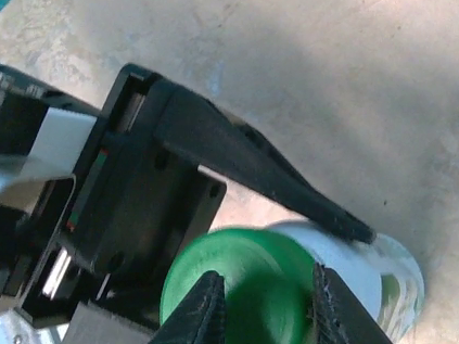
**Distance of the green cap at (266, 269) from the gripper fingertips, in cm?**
0.6 cm.

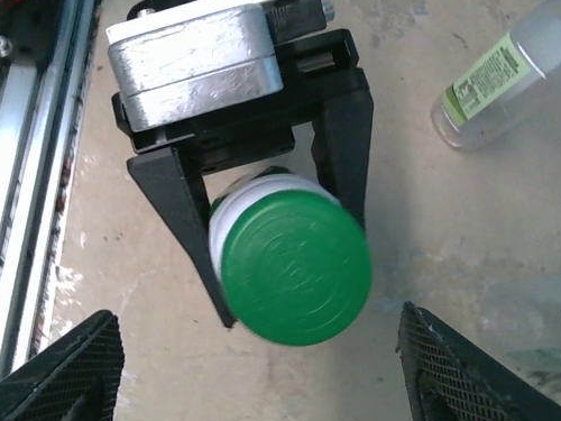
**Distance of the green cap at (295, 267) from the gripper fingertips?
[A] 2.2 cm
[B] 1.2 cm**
[A] 2.2 cm

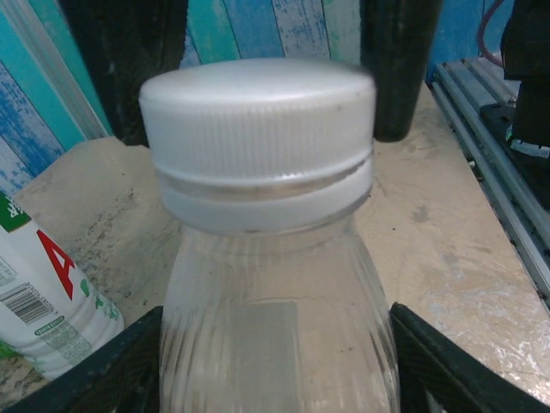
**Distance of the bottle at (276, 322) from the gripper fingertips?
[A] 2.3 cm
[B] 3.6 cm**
[B] 3.6 cm

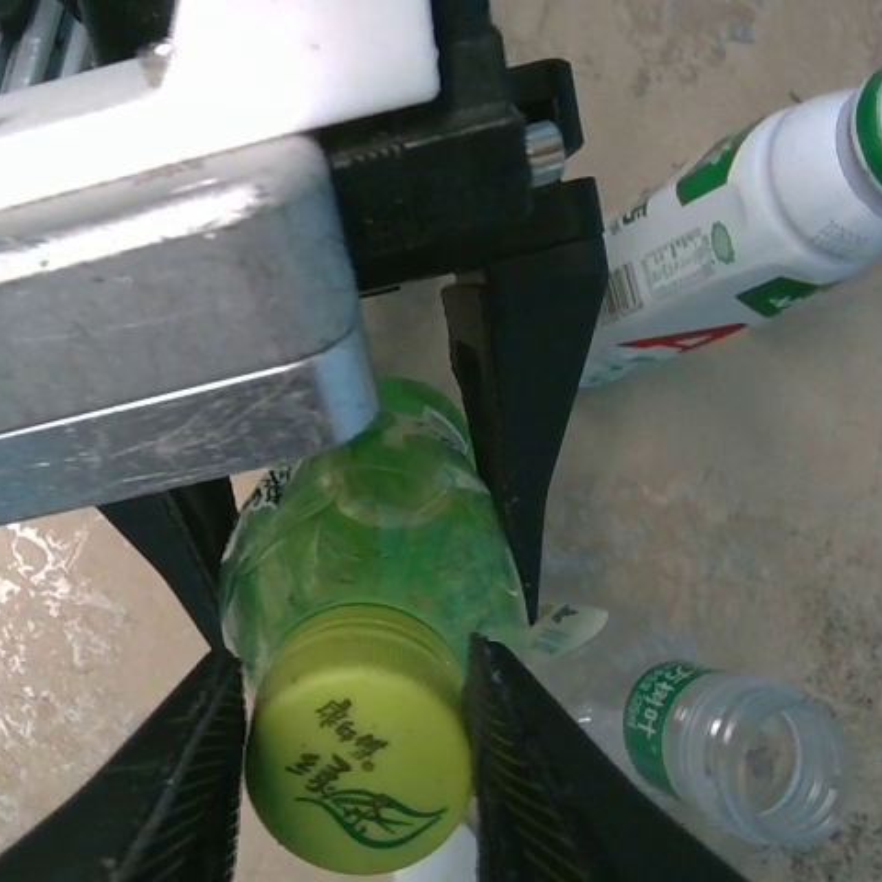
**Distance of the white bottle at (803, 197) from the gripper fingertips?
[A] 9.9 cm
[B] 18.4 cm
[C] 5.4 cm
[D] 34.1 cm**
[B] 18.4 cm

